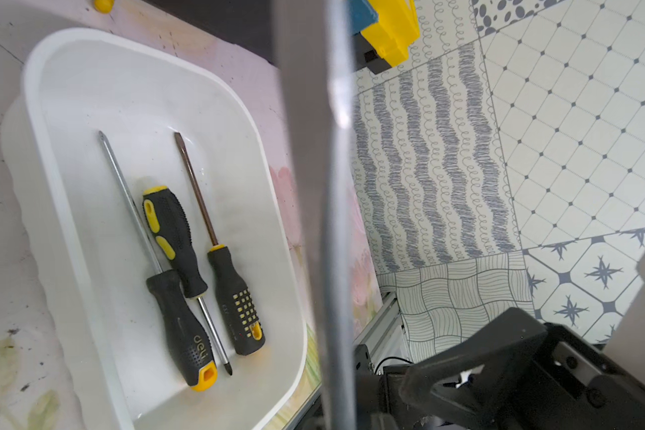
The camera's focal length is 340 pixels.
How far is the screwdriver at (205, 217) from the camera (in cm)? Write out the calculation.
Real span ≈ 19.3 cm
Opposite edges: (176, 132), (253, 352)
Span in pixels = √((253 - 176)² + (352 - 132)²) = 233 px
Depth = focal length · real span / span in pixels = 340 · 19.3 / 233 = 28.2 cm
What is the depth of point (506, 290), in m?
0.65
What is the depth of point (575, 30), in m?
0.53
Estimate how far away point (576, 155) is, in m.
0.56
